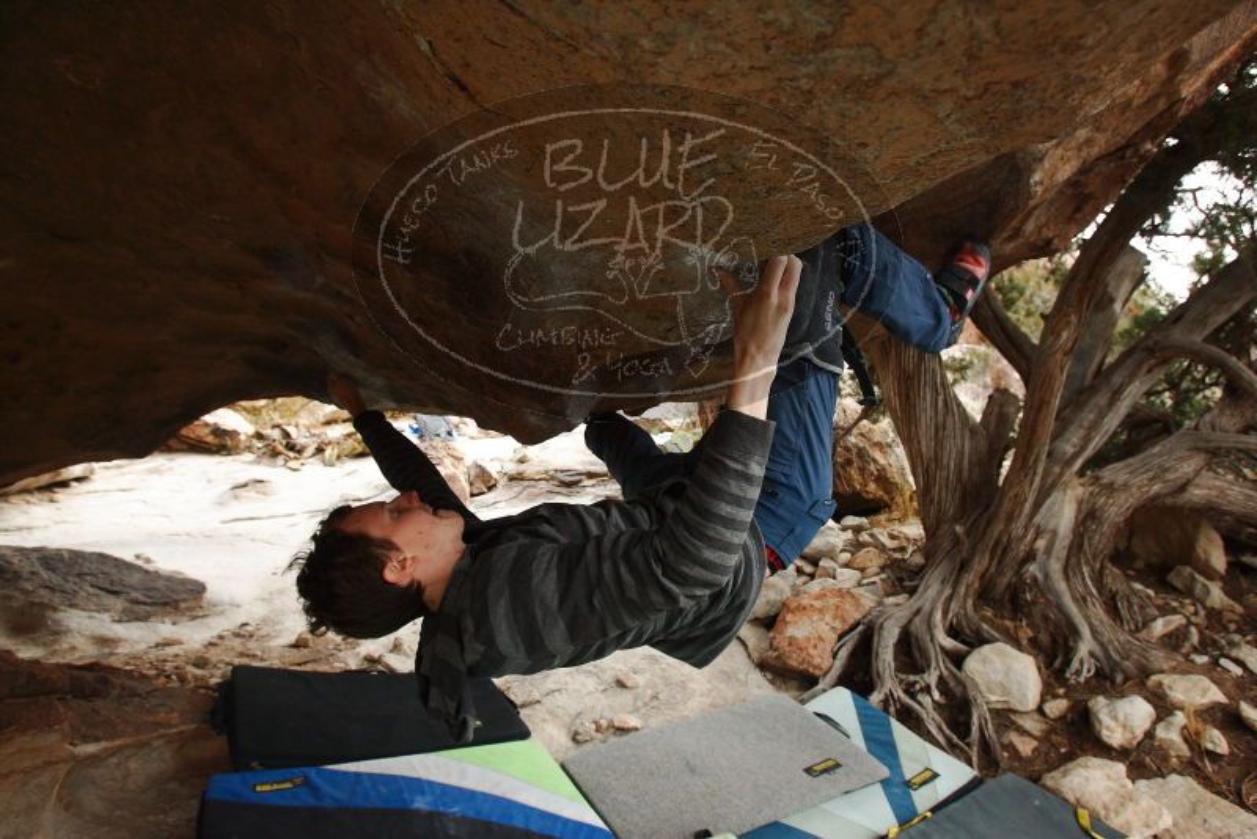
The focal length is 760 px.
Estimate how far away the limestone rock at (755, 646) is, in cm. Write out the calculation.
Opposite edges: (754, 621), (754, 663)
True span: about 27.2 cm
Span in pixels = 663 - 621 = 42 px
Distance = focal length * true span / span in pixels = 760 * 27.2 / 42 = 492.2 cm
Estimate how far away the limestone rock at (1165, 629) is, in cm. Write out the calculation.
Opposite edges: (1141, 637), (1183, 614)
True span: about 29.3 cm
Span in pixels = sqrt((1183 - 1141)^2 + (637 - 614)^2) = 48 px
Distance = focal length * true span / span in pixels = 760 * 29.3 / 48 = 463.9 cm
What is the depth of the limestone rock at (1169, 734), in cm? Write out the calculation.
Opposite edges: (1175, 710), (1175, 758)
True span: about 24.5 cm
Span in pixels = 758 - 710 = 48 px
Distance = focal length * true span / span in pixels = 760 * 24.5 / 48 = 387.9 cm
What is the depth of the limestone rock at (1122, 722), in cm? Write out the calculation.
Opposite edges: (1088, 716), (1156, 716)
True span: about 35.4 cm
Span in pixels = 1156 - 1088 = 68 px
Distance = focal length * true span / span in pixels = 760 * 35.4 / 68 = 395.6 cm
